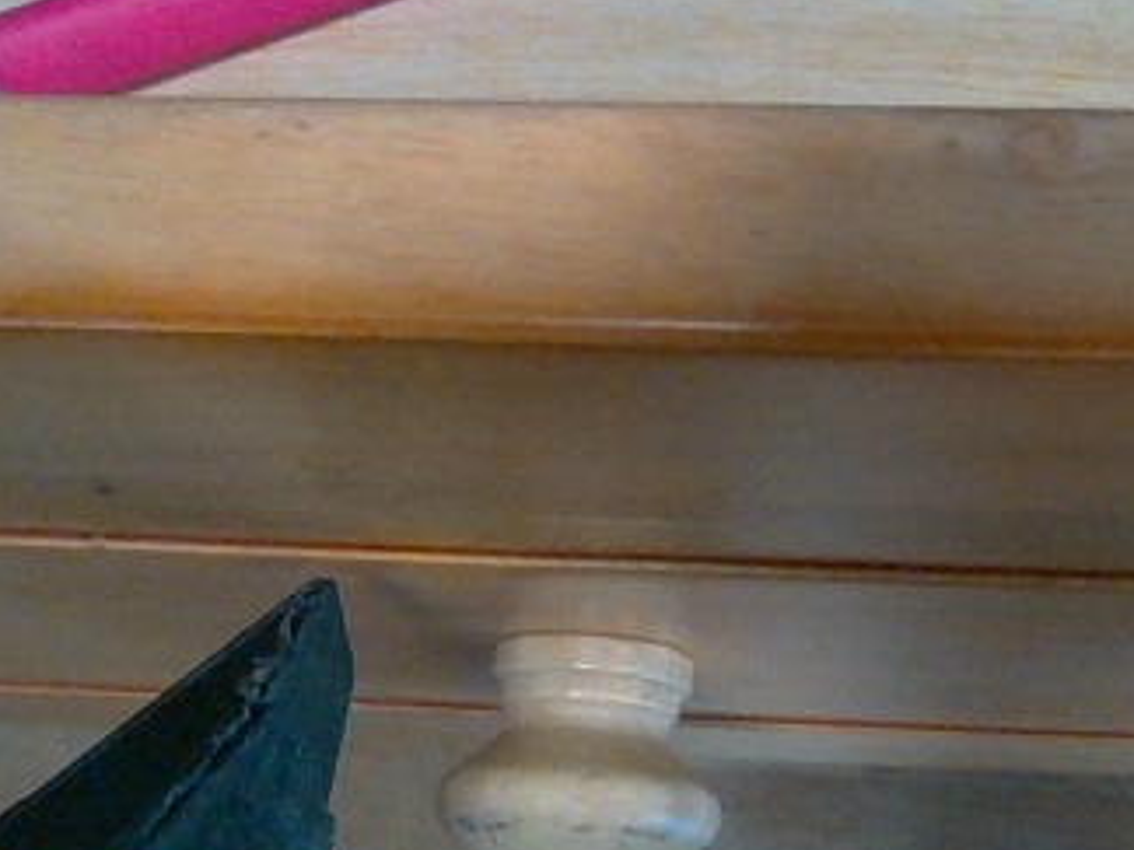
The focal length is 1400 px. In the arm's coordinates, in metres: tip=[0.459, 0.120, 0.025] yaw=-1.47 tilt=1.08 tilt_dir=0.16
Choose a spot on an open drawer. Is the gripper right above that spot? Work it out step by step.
Open drawer: pixel (778, 236)
Spot straight below the gripper: (888, 616)
Offset right in the picture ~ -0.005 m
Offset up in the picture ~ 0.007 m
Picture right, in the arm's axes = (cos(yaw), sin(yaw)) = (cos(-1.47), sin(-1.47)) = (0.101, -0.995)
Picture up, in the arm's axes = (-sin(yaw), cos(yaw)) = (0.995, 0.101)
Move = offset right * picture right + offset up * picture up = -0.005 * (0.101, -0.995) + 0.007 * (0.995, 0.101) = (0.006, 0.006) m
New position = tip + move = (0.459, 0.120) + (0.006, 0.006) = (0.465, 0.126) m
Length of the move = sqrt(0.006**2 + 0.006**2) = 0.008 m
Lined up (within 0.02 m)? 0.008 < 0.02, so yes
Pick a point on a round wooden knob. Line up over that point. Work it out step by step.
Round wooden knob: pixel (575, 753)
Spot straight below the gripper: (888, 616)
Offset right in the picture ~ -0.024 m
Offset up in the picture ~ -0.008 m
Picture right, in the arm's axes = (cos(yaw), sin(yaw)) = (cos(-1.47), sin(-1.47)) = (0.101, -0.995)
Picture up, in the arm's axes = (-sin(yaw), cos(yaw)) = (0.995, 0.101)
Move = offset right * picture right + offset up * picture up = -0.024 * (0.101, -0.995) + (-0.008) * (0.995, 0.101) = (-0.010, 0.023) m
New position = tip + move = (0.459, 0.120) + (-0.010, 0.023) = (0.449, 0.143) m
Length of the move = sqrt((-0.010)**2 + 0.023**2) = 0.025 m
Lined up before moving (within 0.02 m)? 0.025 >= 0.02, so no
